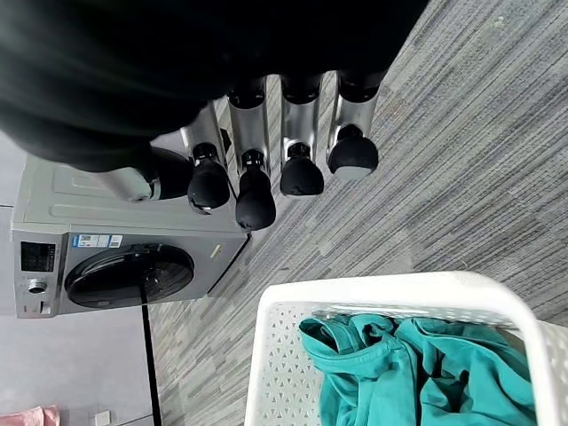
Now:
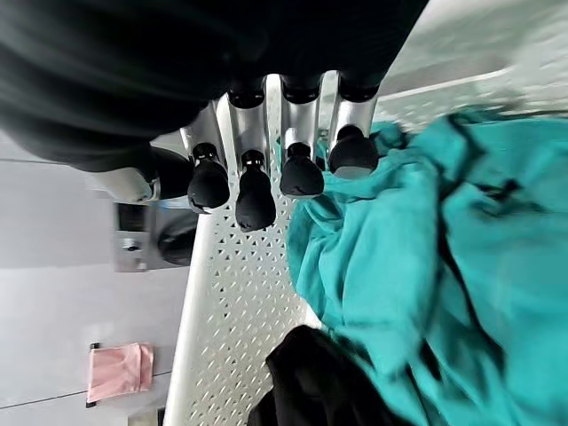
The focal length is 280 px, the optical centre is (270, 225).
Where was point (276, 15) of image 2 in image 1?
on the gripper
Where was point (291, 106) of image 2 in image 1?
on the gripper
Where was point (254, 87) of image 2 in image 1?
on the gripper
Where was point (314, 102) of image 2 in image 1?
on the gripper
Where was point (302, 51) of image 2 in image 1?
on the gripper
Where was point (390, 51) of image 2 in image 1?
on the gripper
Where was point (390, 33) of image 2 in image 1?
on the gripper
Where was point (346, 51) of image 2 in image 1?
on the gripper
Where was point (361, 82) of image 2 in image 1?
on the gripper
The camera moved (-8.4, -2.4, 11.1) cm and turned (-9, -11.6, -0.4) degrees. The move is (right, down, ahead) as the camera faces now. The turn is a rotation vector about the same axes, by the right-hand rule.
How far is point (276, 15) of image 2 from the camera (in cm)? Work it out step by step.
Same point in image 1: it moves with the camera, so can't triangulate
Depth ≈ 5.4 cm
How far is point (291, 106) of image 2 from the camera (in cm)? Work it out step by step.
Same point in image 1: it moves with the camera, so can't triangulate
Depth ≈ 11.5 cm
